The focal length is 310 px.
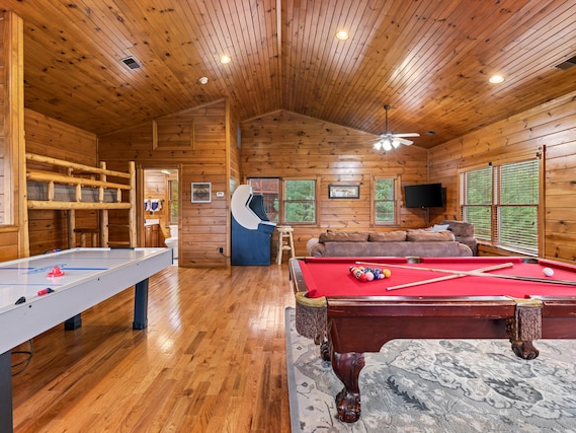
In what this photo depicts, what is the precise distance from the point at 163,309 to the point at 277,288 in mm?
1594

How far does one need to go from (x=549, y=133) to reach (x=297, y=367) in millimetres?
4552

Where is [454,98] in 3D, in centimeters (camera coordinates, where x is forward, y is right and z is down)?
(480, 249, -177)

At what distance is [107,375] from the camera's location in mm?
2153

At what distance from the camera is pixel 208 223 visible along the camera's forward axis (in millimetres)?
6174

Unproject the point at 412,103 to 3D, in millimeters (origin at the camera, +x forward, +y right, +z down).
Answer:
(5287, 2065, -1868)

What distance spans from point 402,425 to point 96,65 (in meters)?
4.84

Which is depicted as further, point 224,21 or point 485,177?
point 485,177

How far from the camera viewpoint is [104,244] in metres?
4.37

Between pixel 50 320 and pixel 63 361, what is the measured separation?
3.86 ft

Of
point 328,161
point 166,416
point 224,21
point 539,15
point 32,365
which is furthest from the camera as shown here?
point 328,161

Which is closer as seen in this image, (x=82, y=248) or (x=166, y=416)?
(x=166, y=416)

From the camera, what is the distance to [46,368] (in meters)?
2.24

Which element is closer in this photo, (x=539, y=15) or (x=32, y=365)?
(x=32, y=365)

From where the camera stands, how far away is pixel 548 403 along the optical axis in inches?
72.8

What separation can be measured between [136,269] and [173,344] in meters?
0.75

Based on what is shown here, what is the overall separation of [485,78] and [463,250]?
2.24 m

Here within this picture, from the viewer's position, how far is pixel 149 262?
106 inches

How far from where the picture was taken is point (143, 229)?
6.37m

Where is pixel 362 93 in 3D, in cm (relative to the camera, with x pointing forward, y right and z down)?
(540, 127, -209)

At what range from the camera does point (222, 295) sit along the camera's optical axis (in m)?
4.19

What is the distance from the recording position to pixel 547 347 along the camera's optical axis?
2570 mm

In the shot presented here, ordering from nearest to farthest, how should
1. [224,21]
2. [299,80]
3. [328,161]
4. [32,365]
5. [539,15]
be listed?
[32,365] → [539,15] → [224,21] → [299,80] → [328,161]
